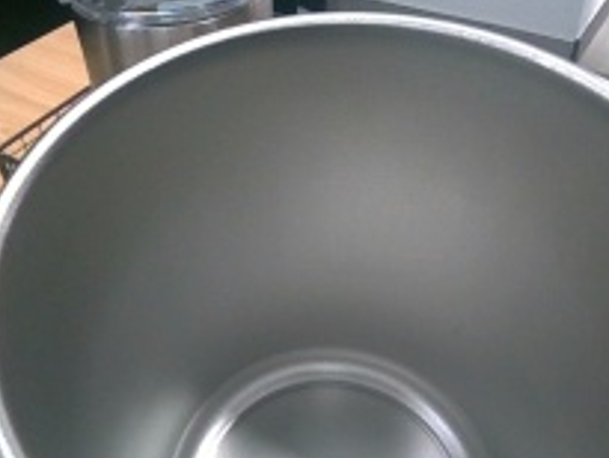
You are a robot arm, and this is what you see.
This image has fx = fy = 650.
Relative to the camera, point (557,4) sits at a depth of 66.5 in.
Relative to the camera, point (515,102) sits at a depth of 3.6 in.
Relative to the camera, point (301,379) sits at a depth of 4.6 in.
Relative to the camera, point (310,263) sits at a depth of 4.3 in.
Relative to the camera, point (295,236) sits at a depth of 4.2 in.
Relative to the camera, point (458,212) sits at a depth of 4.0 in.
